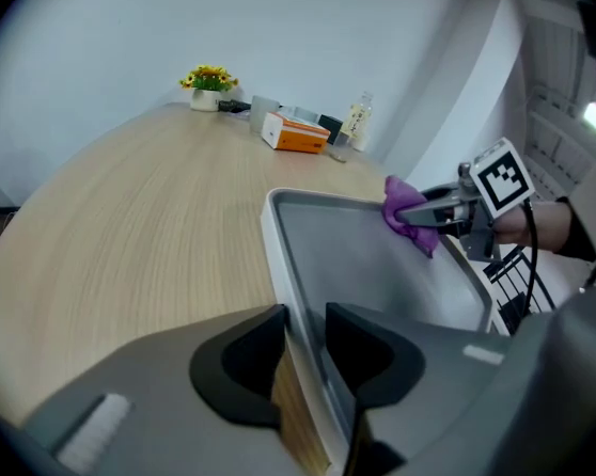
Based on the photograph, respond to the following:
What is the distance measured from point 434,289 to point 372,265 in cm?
11.7

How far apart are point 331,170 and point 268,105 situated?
25.9cm

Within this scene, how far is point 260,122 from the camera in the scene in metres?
0.388

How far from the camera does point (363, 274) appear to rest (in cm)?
16.0

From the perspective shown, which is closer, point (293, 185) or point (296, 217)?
point (296, 217)

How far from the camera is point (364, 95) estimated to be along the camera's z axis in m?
0.331

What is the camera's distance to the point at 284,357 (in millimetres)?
103

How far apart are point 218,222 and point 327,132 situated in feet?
1.266

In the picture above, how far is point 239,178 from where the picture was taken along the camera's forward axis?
0.744 feet

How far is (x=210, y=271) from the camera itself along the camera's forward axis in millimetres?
126

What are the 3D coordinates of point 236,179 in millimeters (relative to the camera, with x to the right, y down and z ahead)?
(-92, -86, 223)

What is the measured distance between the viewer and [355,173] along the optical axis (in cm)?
43.5

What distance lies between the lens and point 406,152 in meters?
0.867

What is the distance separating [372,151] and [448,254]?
969mm

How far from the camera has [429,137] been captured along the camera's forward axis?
0.707 meters

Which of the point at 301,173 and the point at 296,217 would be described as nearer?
the point at 296,217

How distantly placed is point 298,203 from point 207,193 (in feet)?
0.382

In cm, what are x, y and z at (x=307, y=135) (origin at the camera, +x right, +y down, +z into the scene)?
(2.2, -26.0, 35.9)

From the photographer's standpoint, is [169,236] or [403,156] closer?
[169,236]

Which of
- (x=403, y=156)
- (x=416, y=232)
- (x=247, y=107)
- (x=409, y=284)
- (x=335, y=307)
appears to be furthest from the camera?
(x=403, y=156)

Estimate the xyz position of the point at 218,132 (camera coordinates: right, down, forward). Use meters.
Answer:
(-0.199, -0.257, 0.330)

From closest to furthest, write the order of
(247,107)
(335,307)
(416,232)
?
(335,307) < (416,232) < (247,107)

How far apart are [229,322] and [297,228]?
11.7cm
